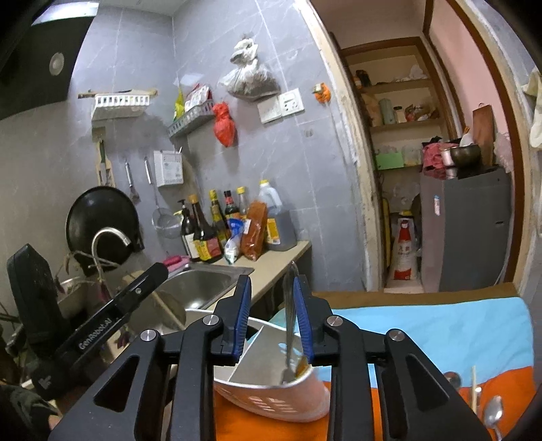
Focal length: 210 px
> Does the surface at (428,256) lie farther from the camera than the surface at (230,192)? Answer yes or no.
yes
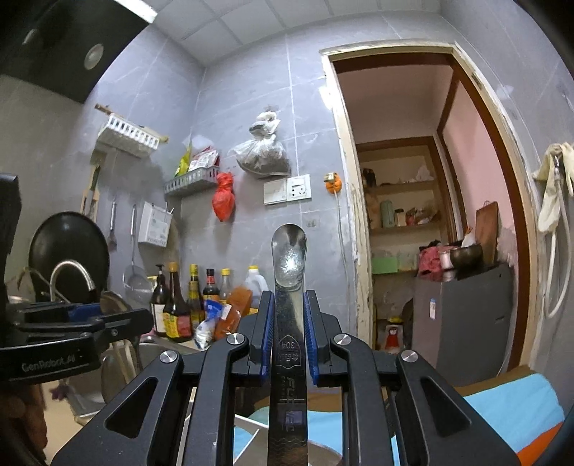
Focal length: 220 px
> Does the surface at (399,172) lie farther from the camera than the surface at (351,231)? Answer yes or no.
yes
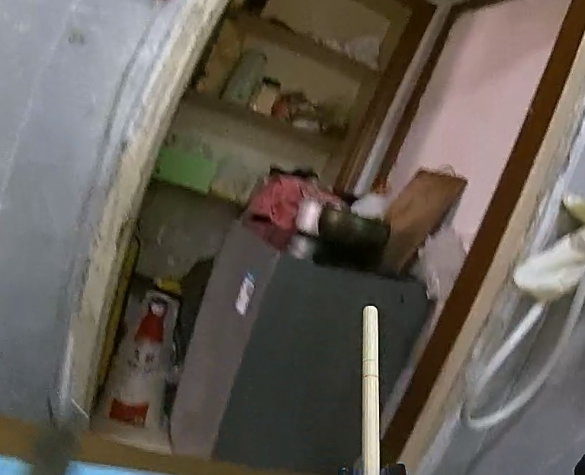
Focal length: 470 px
> Does the surface at (413,466) lie farther from the camera than the surface at (222,75)? Answer yes or no.
no
